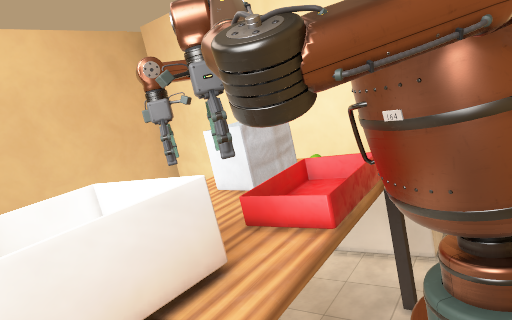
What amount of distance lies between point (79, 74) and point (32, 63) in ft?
1.205

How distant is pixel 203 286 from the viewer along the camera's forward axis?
74.5cm

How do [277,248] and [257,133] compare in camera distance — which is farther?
[257,133]

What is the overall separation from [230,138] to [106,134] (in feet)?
9.524

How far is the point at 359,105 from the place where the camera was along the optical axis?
27.50 inches

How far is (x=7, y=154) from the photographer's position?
2595 mm

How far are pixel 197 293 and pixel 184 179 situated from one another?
242 millimetres

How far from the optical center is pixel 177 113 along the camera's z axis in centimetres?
346.7

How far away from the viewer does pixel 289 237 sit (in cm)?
89.2

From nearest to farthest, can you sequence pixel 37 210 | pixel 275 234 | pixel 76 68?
pixel 275 234
pixel 37 210
pixel 76 68

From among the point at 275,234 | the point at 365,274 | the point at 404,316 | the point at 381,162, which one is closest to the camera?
the point at 381,162

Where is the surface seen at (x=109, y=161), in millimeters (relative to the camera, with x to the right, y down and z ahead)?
(-1314, 13, 3236)

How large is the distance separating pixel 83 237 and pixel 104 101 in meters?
2.958

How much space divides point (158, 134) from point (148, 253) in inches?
125.44

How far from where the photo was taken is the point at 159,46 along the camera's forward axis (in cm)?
336.3

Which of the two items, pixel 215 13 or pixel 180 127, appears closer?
pixel 215 13

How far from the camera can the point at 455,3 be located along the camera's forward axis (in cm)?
37.1

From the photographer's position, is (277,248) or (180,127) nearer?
(277,248)

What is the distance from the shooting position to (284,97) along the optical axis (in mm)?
368

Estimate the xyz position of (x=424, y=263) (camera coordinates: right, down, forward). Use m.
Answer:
(0.915, 0.562, 1.959)

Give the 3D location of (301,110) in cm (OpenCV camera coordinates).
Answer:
(4.9, -5.3, 38.5)

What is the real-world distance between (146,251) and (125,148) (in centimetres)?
293.0

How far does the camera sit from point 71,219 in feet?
3.532
